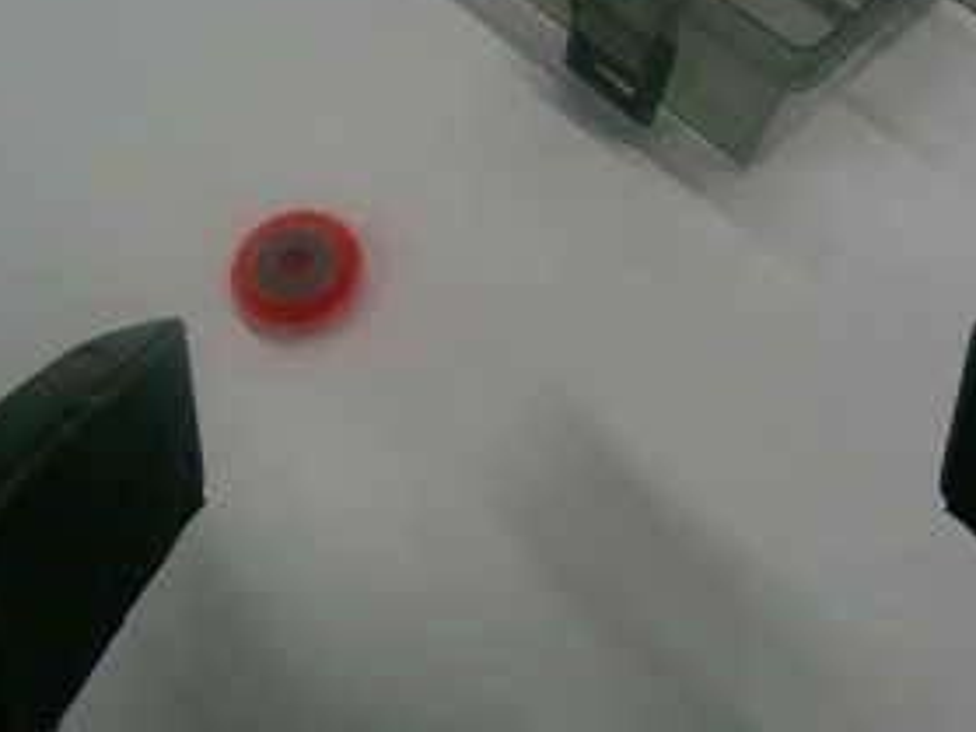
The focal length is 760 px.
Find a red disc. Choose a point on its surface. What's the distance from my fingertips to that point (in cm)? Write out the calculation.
Where the fingertips would meet: at (555, 355), depth ≈ 11.2 cm
Red disc: at (299, 260), depth ≈ 16.8 cm
Ahead = object depth - fingertip depth = 16.8 - 11.2 = 5.6 cm
Right of the fingertips ≈ -5.2 cm
Down from the fingertips ≈ -1.8 cm
Total distance = √(ahead² + right² + down²) = √(5.6² + (-5.2)² + (-1.8)²) = 7.9 cm
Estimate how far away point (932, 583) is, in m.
0.14
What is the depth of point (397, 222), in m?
0.18
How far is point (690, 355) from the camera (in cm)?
16.3
